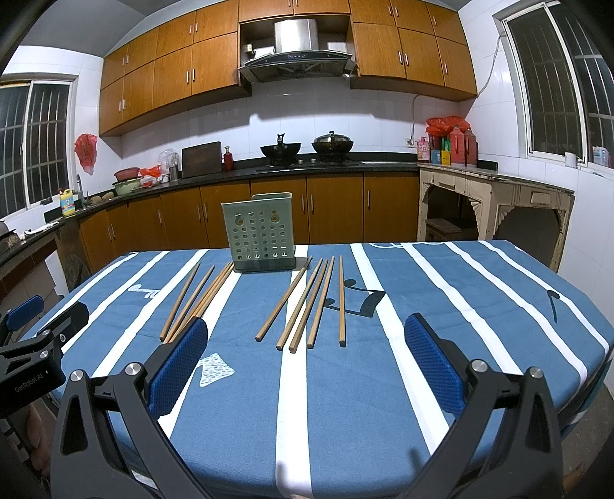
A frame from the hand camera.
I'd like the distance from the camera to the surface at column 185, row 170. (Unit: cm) 198.1 cm from the camera.
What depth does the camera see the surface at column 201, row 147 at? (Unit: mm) I'd say 1935 mm.
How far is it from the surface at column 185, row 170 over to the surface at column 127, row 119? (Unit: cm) Best guess: 84.0 cm.
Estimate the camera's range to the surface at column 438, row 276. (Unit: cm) The camera is 41.1 cm from the surface at column 438, row 276.
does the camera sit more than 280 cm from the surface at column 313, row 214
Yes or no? no
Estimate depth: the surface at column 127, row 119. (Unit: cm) Somewhere near 149.8 cm.
